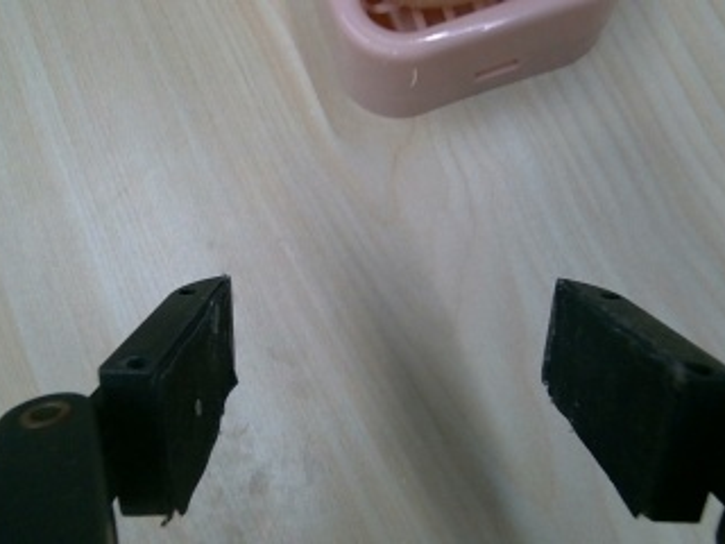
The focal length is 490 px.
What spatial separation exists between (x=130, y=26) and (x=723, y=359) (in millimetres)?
216

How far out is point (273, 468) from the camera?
149 mm

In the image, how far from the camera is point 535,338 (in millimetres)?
149

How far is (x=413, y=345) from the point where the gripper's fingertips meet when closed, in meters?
0.042

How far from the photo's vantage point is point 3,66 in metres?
0.167

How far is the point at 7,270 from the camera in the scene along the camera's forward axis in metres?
0.159

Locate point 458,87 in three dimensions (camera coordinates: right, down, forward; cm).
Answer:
(2.8, -5.5, 14.7)

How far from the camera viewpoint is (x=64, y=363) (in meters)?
0.155

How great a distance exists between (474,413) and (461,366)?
1.4cm

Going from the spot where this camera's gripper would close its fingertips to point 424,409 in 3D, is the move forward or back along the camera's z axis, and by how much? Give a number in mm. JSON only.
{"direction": "forward", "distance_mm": 36}

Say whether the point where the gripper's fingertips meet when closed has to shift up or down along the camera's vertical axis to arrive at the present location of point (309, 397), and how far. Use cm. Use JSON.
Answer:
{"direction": "down", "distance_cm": 3.0}

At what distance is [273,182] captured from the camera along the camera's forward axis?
0.517 ft

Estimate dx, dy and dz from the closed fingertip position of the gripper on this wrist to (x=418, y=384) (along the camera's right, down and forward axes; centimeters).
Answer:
(1.3, 2.5, 3.6)

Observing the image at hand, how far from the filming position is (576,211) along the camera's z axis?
0.498ft

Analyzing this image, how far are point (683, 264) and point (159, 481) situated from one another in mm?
151

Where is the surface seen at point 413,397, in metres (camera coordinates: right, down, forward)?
(0.015, 0.038, 0.149)

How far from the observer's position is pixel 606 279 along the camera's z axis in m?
0.149

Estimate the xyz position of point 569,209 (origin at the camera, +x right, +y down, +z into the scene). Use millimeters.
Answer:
(63, -19, 152)

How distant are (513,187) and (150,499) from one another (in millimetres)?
128

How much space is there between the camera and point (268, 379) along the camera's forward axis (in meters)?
0.151

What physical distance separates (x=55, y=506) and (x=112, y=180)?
13.6cm

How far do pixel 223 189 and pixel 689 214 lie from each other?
0.143 m
